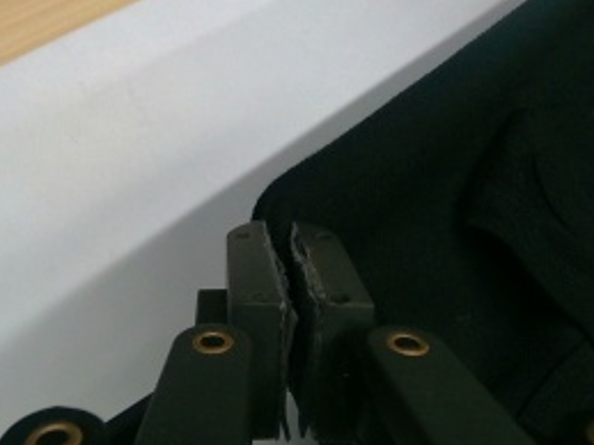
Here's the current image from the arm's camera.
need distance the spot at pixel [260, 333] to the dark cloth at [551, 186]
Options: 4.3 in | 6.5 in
6.5 in
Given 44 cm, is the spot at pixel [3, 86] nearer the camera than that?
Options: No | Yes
Yes
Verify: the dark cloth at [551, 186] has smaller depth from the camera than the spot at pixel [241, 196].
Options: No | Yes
Yes
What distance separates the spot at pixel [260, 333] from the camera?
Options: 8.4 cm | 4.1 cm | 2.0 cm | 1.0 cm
8.4 cm
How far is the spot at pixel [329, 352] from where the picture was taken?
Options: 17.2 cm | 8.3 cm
8.3 cm
